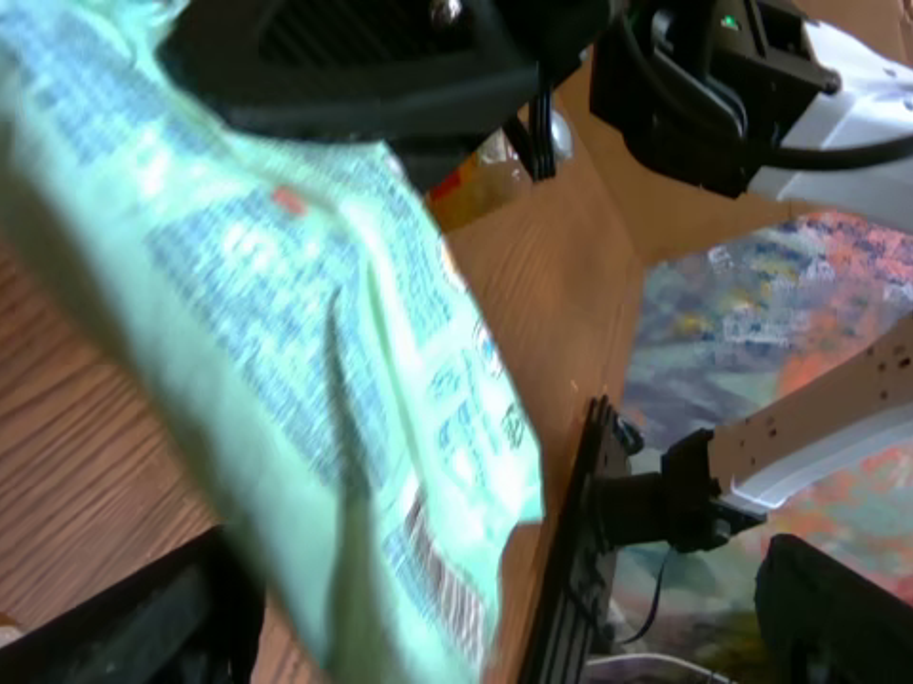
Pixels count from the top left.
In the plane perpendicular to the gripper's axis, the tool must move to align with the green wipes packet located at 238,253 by 29 mm left and 50 mm up.
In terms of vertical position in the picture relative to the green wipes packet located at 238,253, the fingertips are further down.
